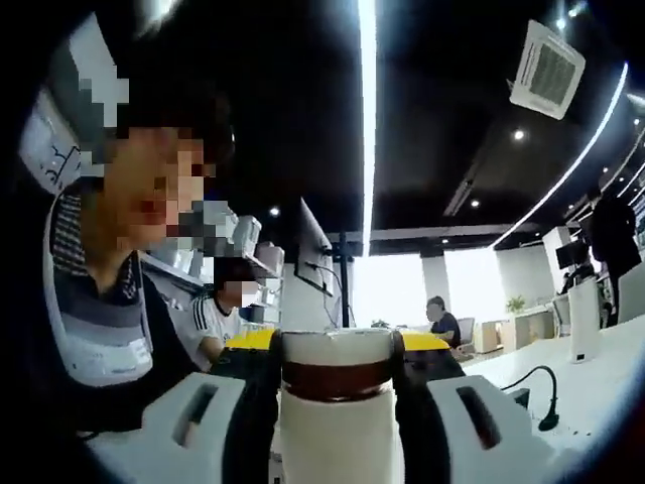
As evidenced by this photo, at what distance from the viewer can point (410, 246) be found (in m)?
4.655

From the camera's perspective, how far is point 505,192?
2.857 meters

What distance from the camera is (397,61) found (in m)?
1.417

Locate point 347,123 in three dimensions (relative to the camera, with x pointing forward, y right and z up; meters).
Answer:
(2.132, 0.150, 1.236)

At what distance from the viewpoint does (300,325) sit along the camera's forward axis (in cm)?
408.6

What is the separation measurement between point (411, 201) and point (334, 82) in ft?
7.742

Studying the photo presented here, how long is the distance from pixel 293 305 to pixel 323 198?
2393 millimetres

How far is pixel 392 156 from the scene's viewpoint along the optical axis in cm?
257.8

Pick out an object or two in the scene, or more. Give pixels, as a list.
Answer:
- cup lid (337, 355)

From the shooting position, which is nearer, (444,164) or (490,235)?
(444,164)

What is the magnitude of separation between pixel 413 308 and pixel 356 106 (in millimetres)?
3857

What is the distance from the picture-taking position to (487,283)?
3.975 metres

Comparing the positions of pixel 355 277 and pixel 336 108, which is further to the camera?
pixel 355 277

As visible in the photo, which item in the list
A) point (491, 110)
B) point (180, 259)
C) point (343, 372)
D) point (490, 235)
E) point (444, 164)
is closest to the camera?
point (343, 372)

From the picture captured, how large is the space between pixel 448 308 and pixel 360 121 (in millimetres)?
4005

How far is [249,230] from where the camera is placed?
8.083 feet

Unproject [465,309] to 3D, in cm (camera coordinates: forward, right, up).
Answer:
(383.0, 288.0, -161.9)

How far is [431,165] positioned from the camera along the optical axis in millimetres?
2650
